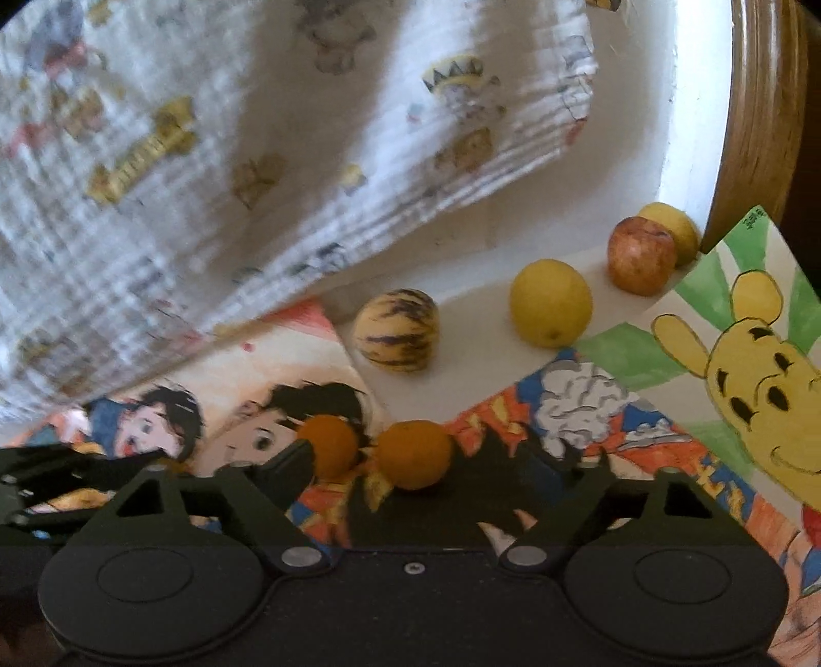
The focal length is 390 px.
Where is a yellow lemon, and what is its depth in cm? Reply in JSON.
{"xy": [550, 303], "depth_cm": 22.6}
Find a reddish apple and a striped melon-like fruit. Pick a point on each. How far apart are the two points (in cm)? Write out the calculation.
Reddish apple: pixel (642, 255), depth ≈ 26.0 cm
Striped melon-like fruit: pixel (396, 330), depth ≈ 21.8 cm
Gap across the image ≈ 20.2 cm
Depth gap = 26.0 - 21.8 = 4.2 cm
Total distance = √(gap across the image² + depth gap²) = √(20.2² + 4.2²) = 20.6 cm
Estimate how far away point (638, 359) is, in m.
0.232
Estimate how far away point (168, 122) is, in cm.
12.9
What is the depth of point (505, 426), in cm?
21.1
